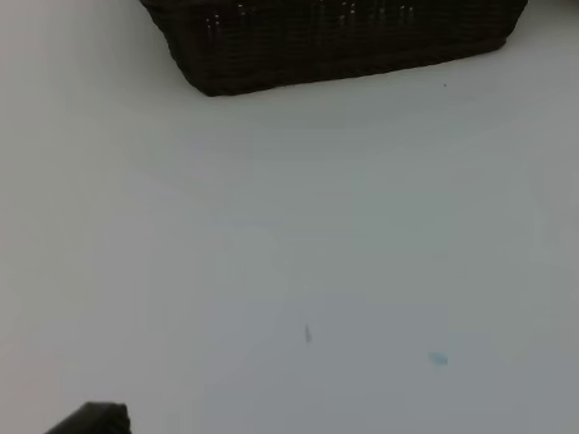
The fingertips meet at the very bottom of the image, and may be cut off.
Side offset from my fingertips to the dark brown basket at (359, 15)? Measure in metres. 0.010 to the left
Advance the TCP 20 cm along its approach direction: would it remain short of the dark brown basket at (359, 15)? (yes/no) Yes.
